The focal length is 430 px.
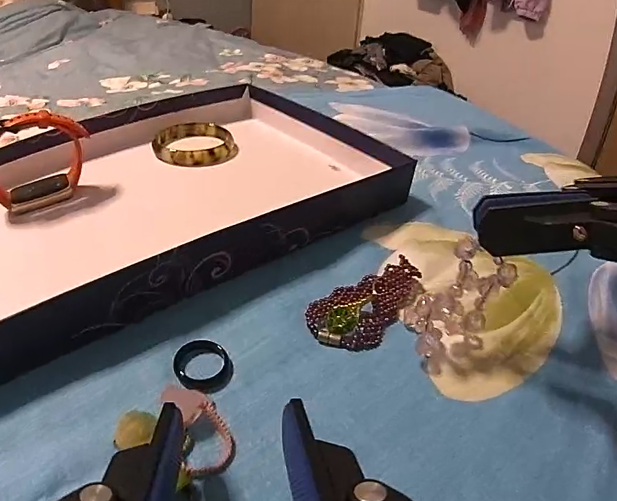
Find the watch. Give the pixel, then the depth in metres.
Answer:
(34, 164), 0.259 metres

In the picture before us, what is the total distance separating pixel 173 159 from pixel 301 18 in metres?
2.26

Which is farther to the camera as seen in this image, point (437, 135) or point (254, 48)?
point (254, 48)

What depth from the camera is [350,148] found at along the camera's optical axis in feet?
1.01

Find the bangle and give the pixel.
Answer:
(196, 145)

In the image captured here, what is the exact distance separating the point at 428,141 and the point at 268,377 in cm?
30.6

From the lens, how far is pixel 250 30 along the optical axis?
2.54 m

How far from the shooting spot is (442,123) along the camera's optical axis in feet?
1.47

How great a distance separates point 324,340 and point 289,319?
19 millimetres

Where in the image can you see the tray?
[158, 288]

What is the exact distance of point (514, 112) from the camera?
1491 mm

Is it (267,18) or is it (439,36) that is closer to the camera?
(439,36)

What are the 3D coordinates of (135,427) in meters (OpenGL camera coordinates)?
(-0.056, -0.059, -0.124)

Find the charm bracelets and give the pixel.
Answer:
(206, 447)

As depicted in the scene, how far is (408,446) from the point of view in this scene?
0.14m

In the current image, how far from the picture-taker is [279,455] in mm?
135

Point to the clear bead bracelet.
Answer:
(455, 309)

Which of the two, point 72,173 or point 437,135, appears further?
point 437,135

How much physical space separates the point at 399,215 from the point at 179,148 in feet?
0.56

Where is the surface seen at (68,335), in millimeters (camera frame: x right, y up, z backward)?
(-95, -32, -147)

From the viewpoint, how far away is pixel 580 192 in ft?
0.47

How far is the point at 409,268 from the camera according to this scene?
226mm
